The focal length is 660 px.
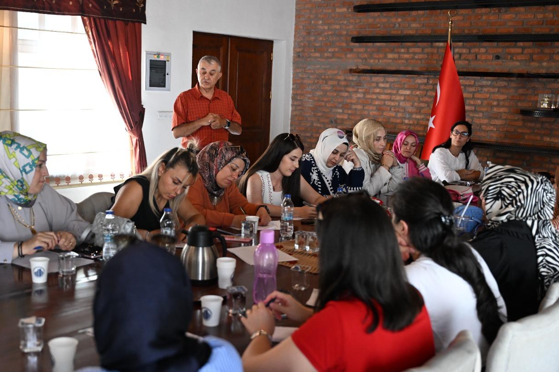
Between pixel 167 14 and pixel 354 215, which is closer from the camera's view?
pixel 354 215

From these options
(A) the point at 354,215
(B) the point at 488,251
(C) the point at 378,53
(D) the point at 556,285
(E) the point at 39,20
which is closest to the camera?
(A) the point at 354,215

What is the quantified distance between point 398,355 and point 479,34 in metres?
6.45

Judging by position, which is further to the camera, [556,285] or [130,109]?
[130,109]

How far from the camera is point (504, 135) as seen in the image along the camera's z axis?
7554 mm

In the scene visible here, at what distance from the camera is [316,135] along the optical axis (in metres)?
8.96

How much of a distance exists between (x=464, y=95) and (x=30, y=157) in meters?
5.94

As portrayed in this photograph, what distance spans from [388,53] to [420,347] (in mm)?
6882

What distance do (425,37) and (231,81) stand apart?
7.87 feet

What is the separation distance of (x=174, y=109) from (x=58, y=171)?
1326mm

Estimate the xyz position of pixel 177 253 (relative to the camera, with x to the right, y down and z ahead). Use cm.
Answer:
(-47, 31, 302)

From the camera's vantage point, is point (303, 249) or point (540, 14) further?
point (540, 14)

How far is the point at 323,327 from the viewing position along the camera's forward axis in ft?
5.39

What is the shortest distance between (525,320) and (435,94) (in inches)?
229

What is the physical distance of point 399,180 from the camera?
5.77 metres

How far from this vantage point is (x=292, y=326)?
7.34 feet

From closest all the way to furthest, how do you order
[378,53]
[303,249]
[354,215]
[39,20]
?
[354,215] → [303,249] → [39,20] → [378,53]

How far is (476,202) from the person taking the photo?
5.04m

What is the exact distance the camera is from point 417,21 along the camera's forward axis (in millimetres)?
8002

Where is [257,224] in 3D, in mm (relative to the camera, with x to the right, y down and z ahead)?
(-123, 212, 3643)

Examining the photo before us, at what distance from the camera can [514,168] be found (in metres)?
3.09

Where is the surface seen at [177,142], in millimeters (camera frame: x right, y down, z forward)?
(-1170, -494, 7519)

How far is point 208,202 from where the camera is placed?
4.04m
